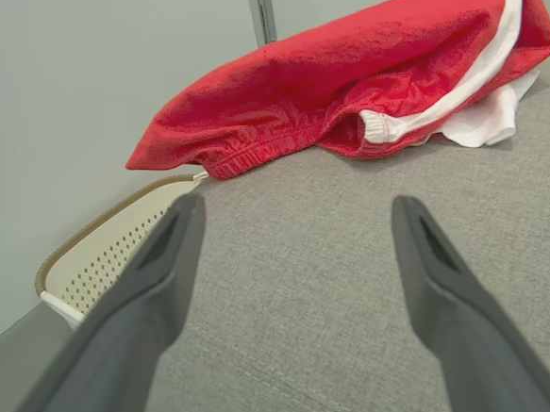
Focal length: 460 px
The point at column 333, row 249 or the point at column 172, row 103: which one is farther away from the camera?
the point at column 172, row 103
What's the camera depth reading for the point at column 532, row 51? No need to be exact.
approx. 37 cm
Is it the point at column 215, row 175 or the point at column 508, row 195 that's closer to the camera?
the point at column 508, row 195
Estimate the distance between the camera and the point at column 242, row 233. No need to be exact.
approx. 32 cm
